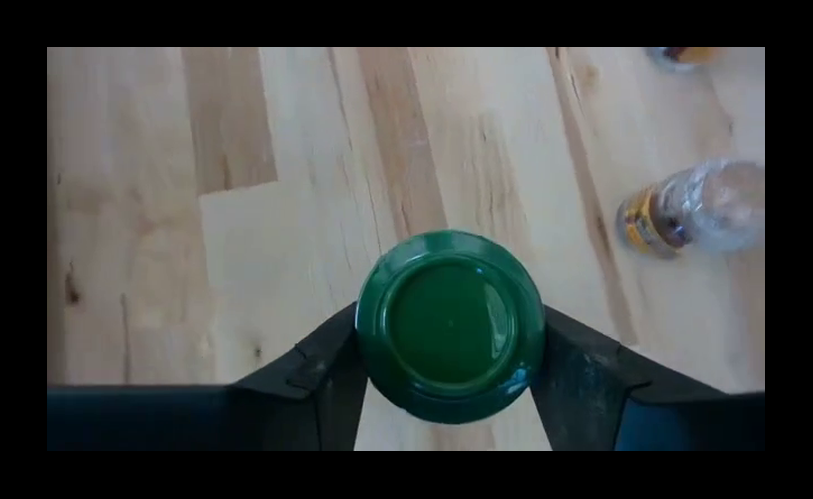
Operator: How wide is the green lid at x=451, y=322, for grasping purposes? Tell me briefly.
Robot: The green lid at x=451, y=322: about 0.042 m.
